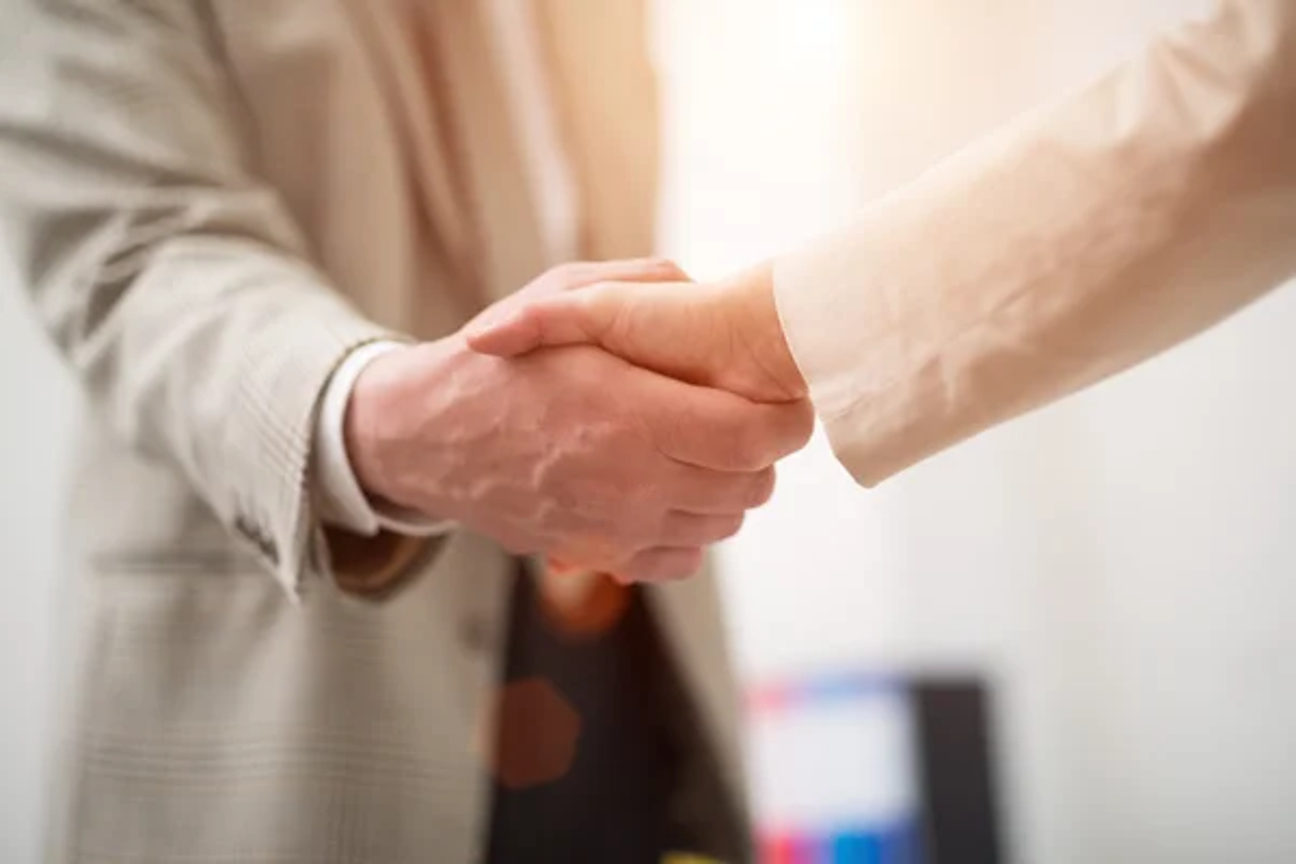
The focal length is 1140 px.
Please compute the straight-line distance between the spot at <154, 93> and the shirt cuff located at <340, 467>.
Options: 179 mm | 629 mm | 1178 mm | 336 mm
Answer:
179 mm
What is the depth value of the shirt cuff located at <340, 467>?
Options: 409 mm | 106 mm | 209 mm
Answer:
409 mm
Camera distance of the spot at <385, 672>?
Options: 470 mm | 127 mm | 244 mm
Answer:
470 mm
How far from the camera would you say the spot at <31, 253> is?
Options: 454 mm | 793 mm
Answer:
454 mm
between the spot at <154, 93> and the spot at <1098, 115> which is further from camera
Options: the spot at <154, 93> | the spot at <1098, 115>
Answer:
the spot at <154, 93>
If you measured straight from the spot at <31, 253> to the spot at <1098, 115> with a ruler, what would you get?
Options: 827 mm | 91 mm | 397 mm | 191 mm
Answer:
397 mm
